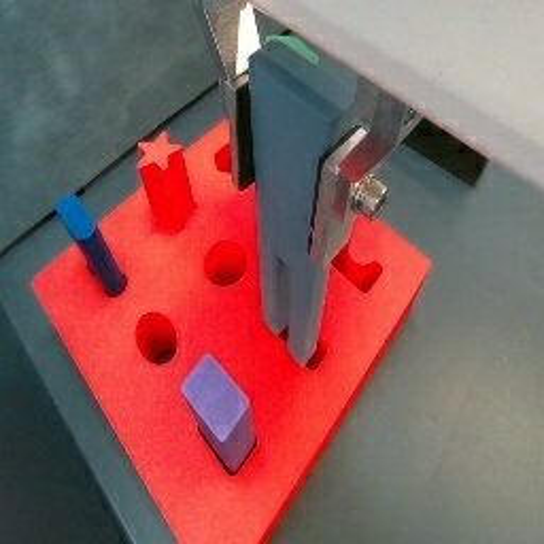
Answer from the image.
**What distance separates the spot at pixel (309, 506) from the camera?
(a) 8.1 cm
(b) 13.8 cm
(c) 23.6 cm**
(c)

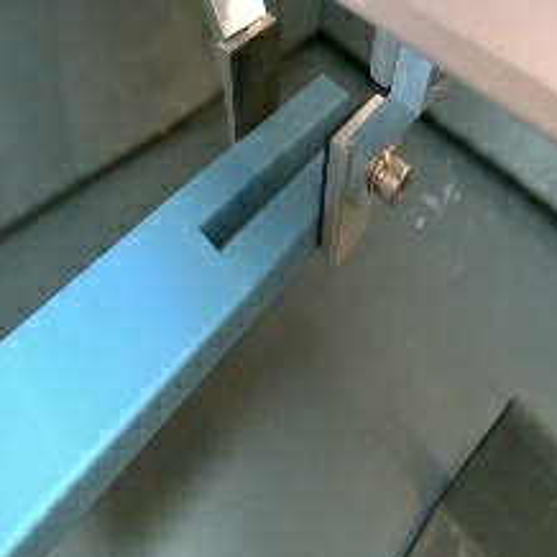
**What distance separates the spot at pixel (169, 351) from the camera?
(a) 20.7 cm
(b) 11.0 cm
(c) 39.2 cm
(d) 74.2 cm**
(b)

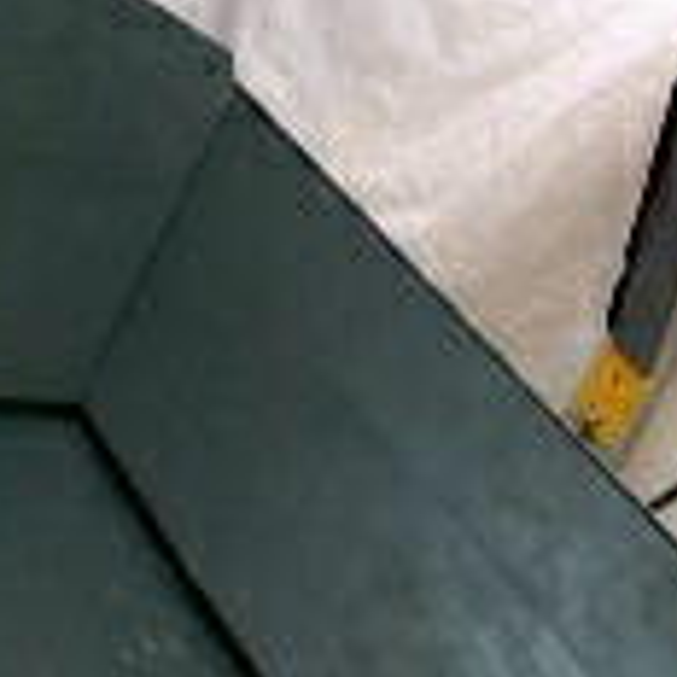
**What distance separates the spot at pixel (96, 248) from the camera?
(a) 198.7 cm
(b) 28.7 cm
(c) 104.3 cm
(d) 54.7 cm**
(d)

